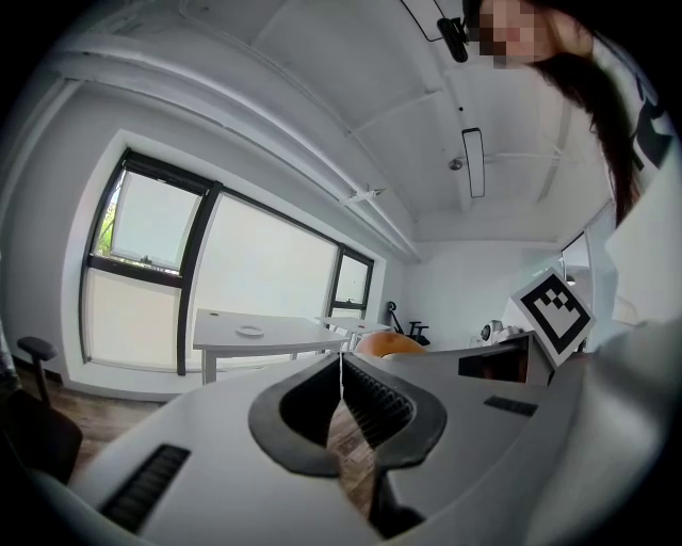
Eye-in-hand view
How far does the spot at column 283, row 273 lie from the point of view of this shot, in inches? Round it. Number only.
67

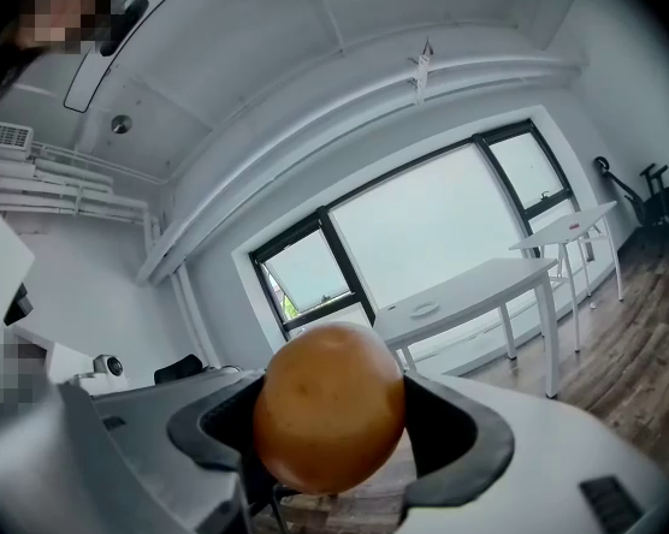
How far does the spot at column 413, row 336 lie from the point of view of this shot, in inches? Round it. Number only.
26

